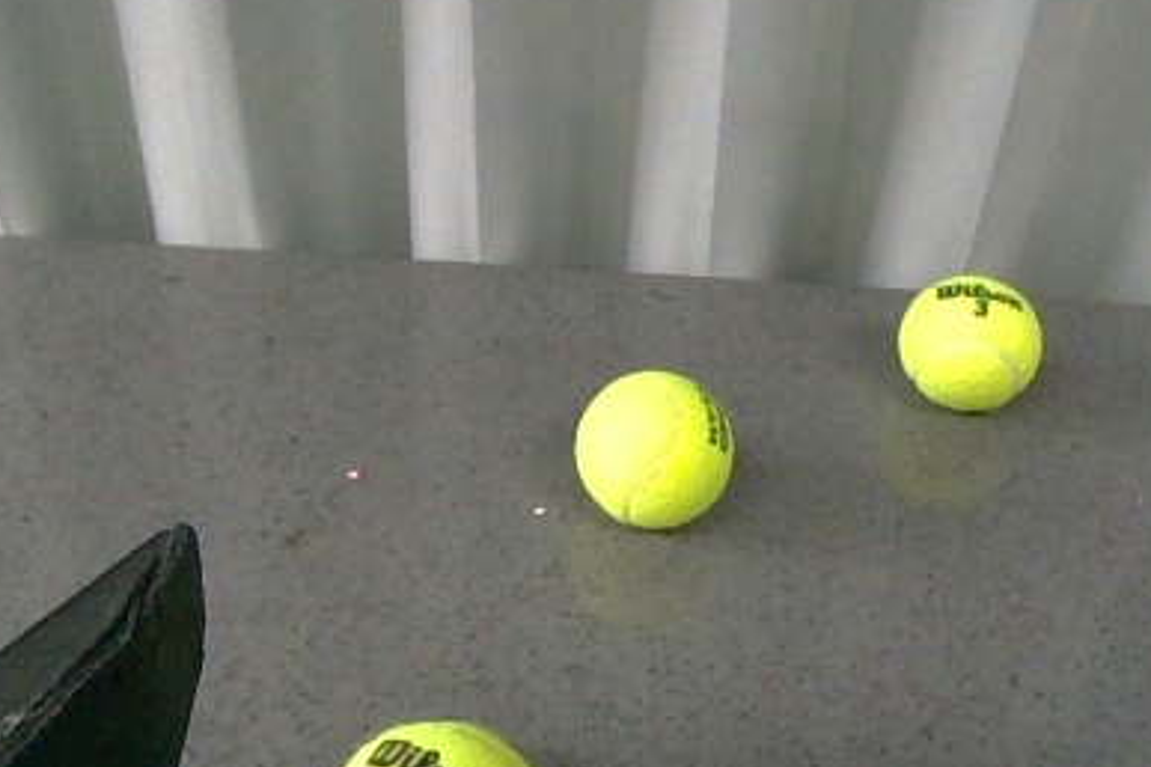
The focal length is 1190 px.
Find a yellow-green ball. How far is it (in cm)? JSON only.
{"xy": [971, 328], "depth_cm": 57.4}
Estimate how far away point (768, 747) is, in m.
0.415
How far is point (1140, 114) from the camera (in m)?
0.664
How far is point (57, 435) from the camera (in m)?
0.544
